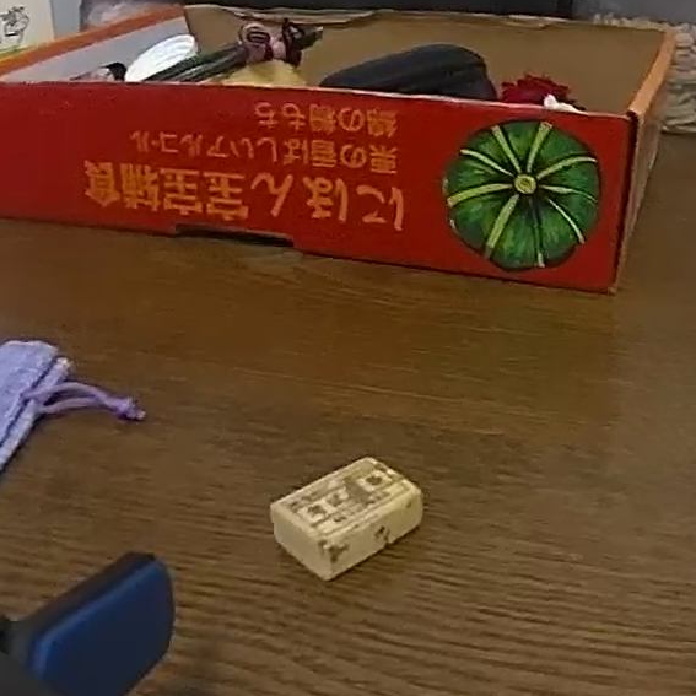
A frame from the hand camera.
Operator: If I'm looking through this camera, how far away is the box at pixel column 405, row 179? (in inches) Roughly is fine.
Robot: 13 in
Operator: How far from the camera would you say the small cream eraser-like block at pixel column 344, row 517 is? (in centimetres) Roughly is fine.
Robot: 21 cm
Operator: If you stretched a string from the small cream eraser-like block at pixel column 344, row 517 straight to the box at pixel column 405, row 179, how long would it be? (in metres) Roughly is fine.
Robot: 0.17 m
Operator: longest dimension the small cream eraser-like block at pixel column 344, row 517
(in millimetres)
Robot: 35 mm
